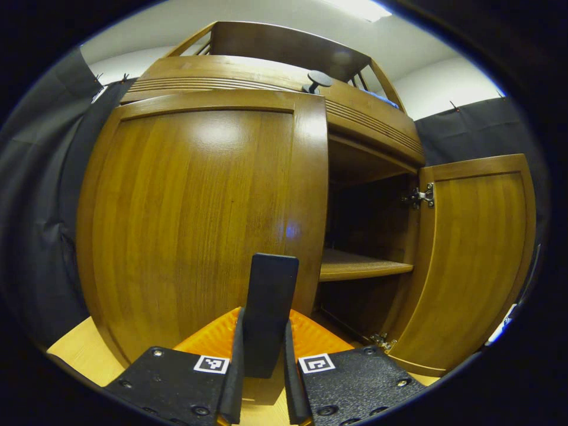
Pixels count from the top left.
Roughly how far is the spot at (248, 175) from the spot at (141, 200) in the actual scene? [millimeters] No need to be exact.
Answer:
111 mm.
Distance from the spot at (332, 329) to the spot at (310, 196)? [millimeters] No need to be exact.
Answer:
523 mm.
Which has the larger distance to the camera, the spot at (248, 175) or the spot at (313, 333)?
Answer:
The spot at (248, 175).
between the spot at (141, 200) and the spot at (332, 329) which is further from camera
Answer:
The spot at (332, 329).
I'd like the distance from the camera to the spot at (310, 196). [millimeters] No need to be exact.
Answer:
163 mm.
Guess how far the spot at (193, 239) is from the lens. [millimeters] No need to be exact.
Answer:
151 mm.
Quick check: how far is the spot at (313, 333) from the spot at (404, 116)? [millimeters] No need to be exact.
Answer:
469 mm.
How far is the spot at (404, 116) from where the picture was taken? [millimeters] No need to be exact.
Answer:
308 mm.
